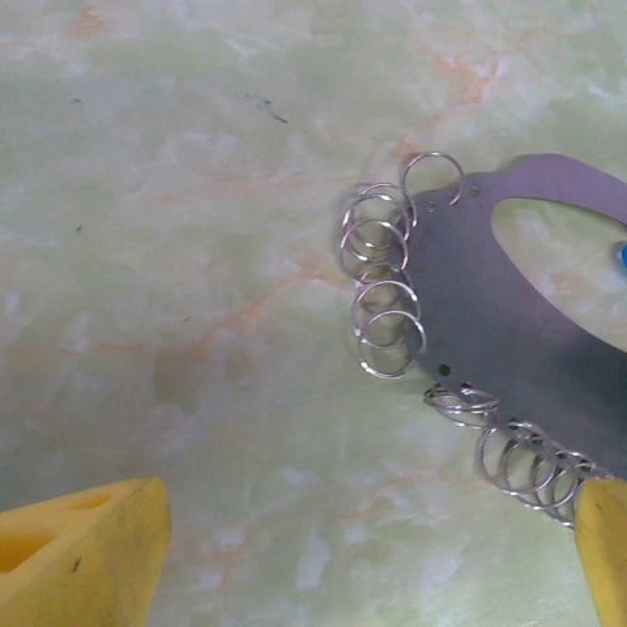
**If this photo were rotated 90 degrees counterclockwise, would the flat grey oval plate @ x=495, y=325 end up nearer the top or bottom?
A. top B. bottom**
A.

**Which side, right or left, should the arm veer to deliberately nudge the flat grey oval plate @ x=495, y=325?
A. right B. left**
A.

